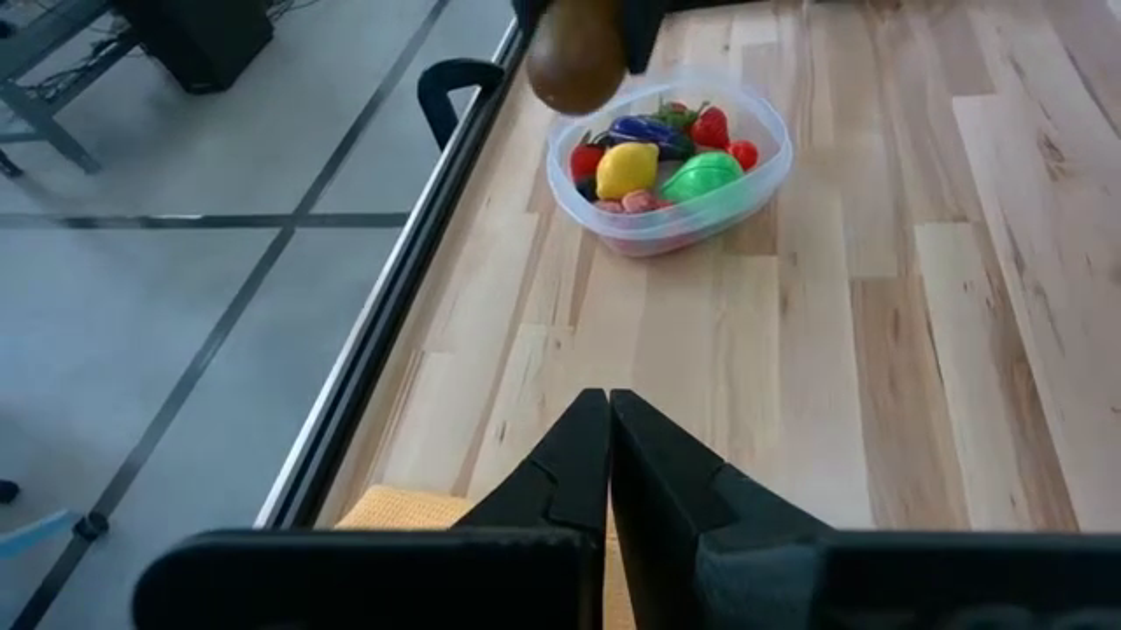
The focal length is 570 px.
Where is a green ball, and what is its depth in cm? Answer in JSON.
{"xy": [710, 172], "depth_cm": 40.2}
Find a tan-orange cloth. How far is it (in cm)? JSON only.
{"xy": [391, 508], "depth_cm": 33.6}
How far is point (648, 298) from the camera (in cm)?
40.5
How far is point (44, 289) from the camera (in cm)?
220.4
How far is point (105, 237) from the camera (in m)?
2.359
